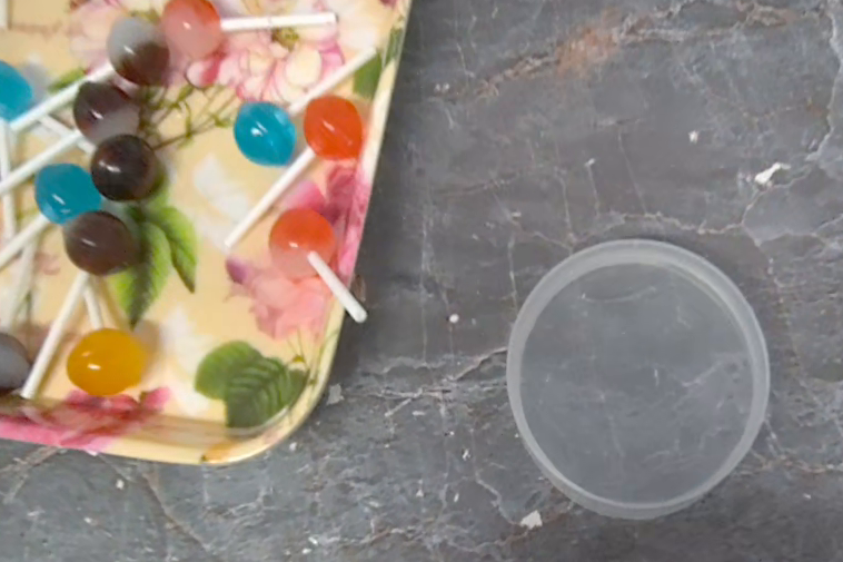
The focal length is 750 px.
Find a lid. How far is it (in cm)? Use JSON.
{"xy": [640, 360], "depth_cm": 16.5}
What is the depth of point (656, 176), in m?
0.181
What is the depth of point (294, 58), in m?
0.193
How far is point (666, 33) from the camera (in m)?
0.191
